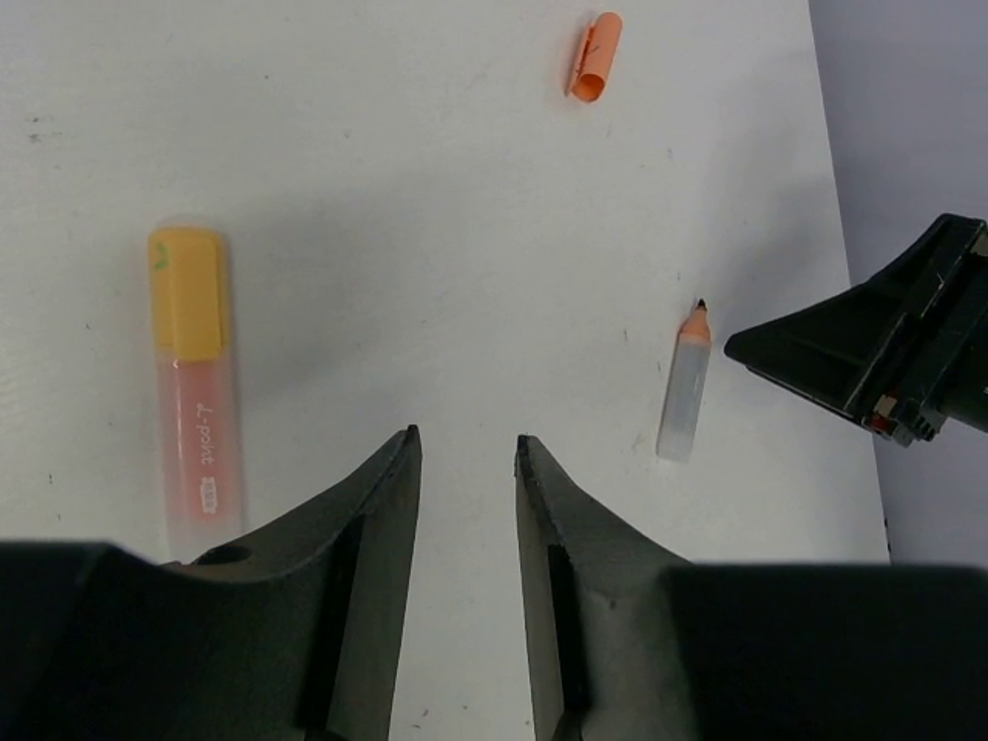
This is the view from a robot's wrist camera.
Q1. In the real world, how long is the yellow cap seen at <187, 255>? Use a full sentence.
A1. Taking its longest dimension, the yellow cap seen at <187, 255> measures about 0.044 m.

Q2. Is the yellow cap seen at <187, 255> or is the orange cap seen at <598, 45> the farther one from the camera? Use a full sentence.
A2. Between the orange cap seen at <598, 45> and the yellow cap seen at <187, 255>, the one that lies farther from the camera is the orange cap.

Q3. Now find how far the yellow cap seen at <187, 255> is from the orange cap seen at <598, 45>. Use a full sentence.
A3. In the real scene, the orange cap seen at <598, 45> and the yellow cap seen at <187, 255> are separated by 0.226 m, point to point.

